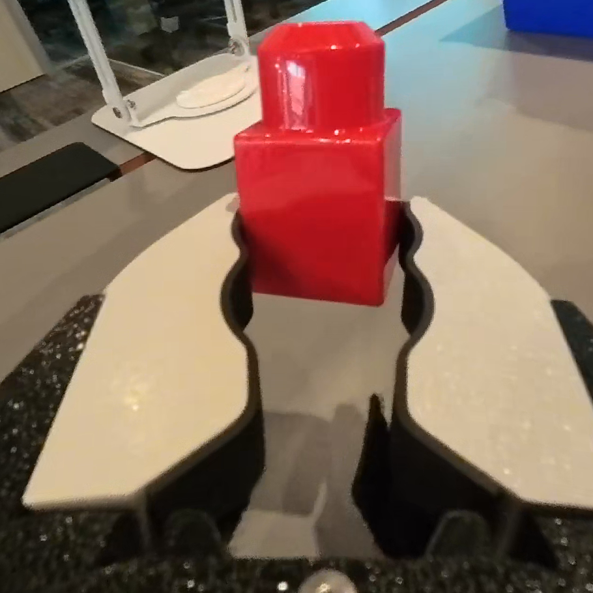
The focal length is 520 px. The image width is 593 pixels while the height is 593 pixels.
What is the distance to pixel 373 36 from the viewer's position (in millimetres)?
99

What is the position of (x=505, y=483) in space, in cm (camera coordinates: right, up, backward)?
(2.6, -2.2, -6.6)

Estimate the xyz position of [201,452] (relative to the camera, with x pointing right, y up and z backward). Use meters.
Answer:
(-0.012, -0.019, -0.071)

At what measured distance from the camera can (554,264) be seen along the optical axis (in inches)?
8.69

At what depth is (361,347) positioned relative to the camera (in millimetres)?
217

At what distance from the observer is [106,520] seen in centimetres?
6.5

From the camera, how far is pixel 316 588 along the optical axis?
5.5cm

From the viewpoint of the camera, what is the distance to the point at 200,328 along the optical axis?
0.290 ft

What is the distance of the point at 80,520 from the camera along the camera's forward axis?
6.5cm

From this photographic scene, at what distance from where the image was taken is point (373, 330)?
0.729ft

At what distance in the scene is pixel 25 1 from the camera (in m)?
3.797
